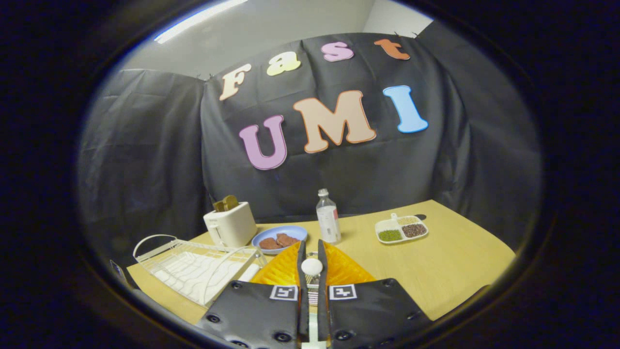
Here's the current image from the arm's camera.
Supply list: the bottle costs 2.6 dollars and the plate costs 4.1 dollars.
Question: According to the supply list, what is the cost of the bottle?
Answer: The bottle costs 2.6 dollars.

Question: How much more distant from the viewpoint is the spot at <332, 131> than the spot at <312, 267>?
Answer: 60.6 centimeters.

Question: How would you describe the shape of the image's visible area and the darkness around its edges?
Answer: Rounded fisheye view with black edges

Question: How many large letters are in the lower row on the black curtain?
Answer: There are three letters in the lower row.

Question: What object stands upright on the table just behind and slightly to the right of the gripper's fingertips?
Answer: It is a bottle with a light-coloured label.

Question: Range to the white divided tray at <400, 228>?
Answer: 41.1 centimeters.

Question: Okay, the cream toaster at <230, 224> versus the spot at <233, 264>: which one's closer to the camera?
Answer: The spot at <233, 264>.

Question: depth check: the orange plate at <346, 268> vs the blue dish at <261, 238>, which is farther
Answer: The blue dish.

